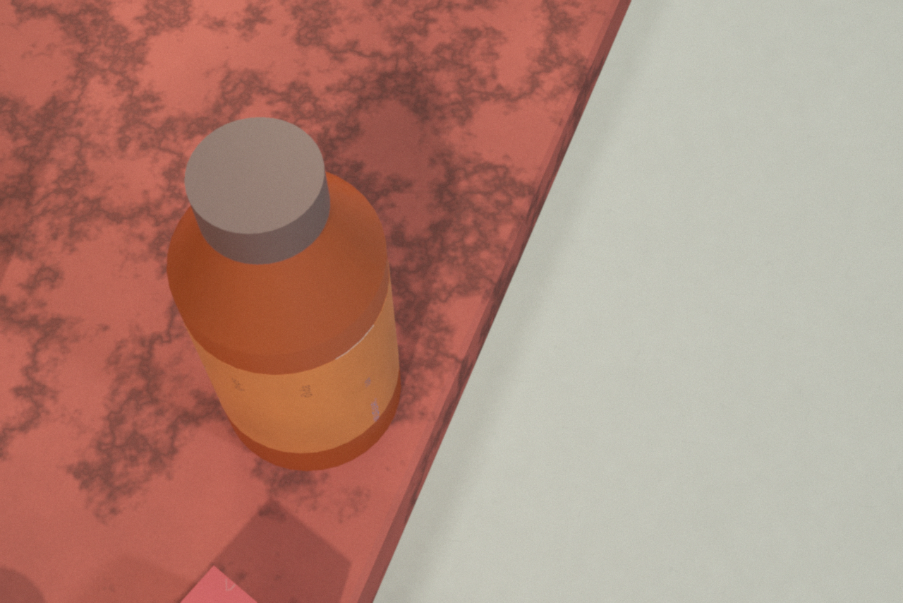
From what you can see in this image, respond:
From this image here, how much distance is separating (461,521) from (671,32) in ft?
2.239

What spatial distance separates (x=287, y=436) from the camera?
31.7 centimetres

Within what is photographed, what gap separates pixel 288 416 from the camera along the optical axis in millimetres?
304

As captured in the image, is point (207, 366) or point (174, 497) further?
point (174, 497)

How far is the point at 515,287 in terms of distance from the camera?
1.308m

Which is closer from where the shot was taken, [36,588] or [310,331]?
[310,331]

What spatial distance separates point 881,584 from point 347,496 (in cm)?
95.6

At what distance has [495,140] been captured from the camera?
39.5 centimetres

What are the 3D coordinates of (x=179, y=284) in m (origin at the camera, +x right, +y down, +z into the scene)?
(-0.064, -0.004, 0.275)

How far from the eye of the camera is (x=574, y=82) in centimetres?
40.7

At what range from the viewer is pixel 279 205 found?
0.249 metres

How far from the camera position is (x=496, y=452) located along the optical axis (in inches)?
47.95

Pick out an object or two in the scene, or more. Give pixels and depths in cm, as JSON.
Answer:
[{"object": "bottle", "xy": [286, 296], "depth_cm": 26.4}]

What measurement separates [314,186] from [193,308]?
0.149ft

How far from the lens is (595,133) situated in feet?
4.606

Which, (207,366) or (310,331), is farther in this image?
(207,366)

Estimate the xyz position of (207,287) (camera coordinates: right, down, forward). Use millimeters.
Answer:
(-55, -3, 267)

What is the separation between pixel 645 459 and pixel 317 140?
88.0 centimetres
